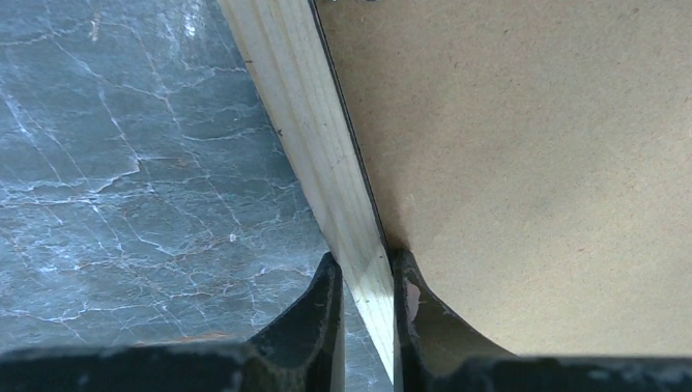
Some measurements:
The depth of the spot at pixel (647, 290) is 190 millimetres.
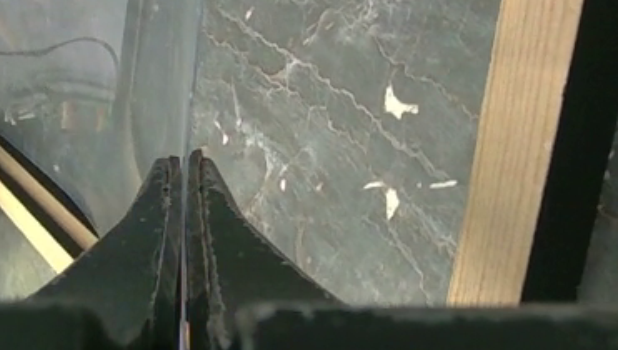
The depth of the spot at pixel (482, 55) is 164 millimetres.
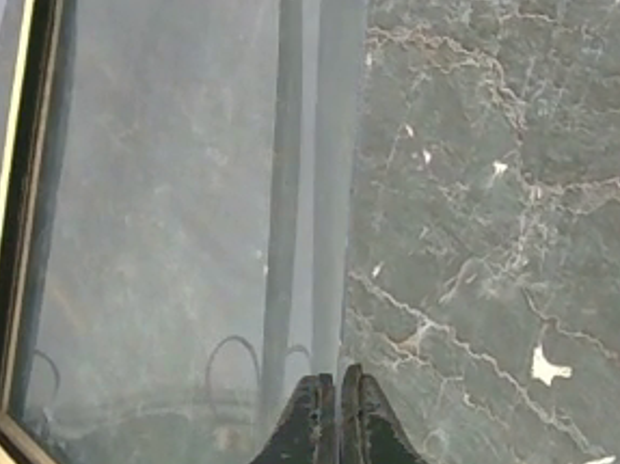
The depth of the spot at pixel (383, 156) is 244 millimetres.
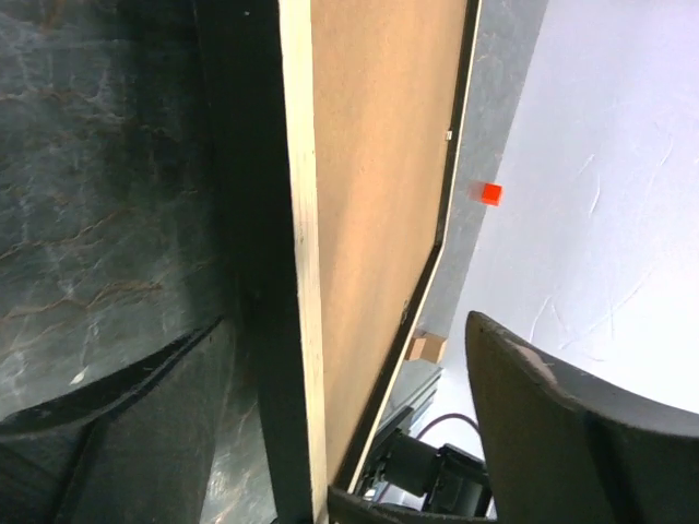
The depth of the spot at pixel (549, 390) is 85 millimetres.
